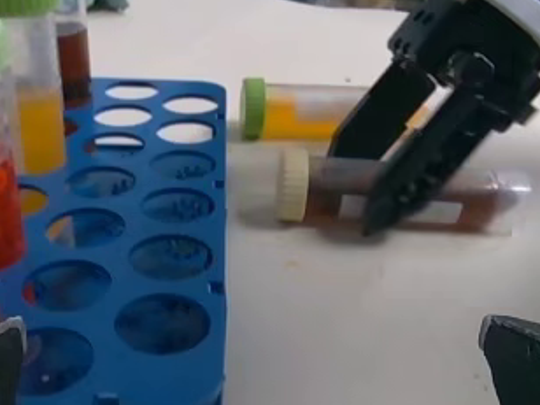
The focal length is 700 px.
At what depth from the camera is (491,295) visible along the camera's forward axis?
293 millimetres

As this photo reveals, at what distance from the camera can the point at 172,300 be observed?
8.14 inches

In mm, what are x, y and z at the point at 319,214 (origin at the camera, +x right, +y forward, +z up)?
(23, 330, -6)

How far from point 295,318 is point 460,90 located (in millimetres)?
114

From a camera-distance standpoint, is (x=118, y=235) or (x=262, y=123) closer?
(x=118, y=235)

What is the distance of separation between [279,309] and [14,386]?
0.613 feet

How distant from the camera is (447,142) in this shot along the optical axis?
0.30 meters

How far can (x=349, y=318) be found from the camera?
0.27 meters

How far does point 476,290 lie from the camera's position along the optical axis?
0.966ft

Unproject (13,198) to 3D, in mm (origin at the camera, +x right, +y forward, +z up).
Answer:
(-80, 210, 1)

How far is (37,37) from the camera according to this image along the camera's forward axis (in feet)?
0.82

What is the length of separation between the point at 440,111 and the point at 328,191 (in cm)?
5.8

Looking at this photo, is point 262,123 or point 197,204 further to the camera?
point 262,123

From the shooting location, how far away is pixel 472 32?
0.29m

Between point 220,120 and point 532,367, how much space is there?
251 millimetres

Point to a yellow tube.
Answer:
(328, 111)

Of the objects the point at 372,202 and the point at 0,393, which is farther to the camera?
the point at 372,202

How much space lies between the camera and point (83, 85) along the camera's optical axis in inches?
13.21
